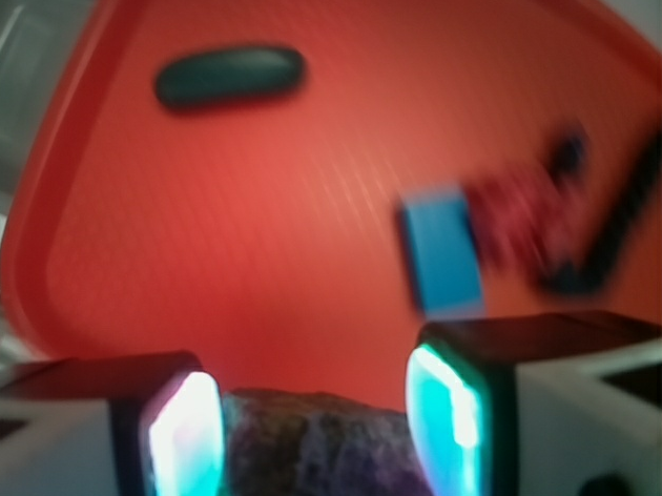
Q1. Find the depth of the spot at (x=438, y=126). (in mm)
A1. 159 mm

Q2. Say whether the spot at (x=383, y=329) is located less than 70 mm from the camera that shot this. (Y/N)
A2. N

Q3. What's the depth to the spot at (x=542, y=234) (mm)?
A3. 150 mm

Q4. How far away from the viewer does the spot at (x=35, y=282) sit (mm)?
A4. 155 mm

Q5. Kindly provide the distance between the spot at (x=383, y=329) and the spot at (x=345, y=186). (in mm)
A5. 69 mm

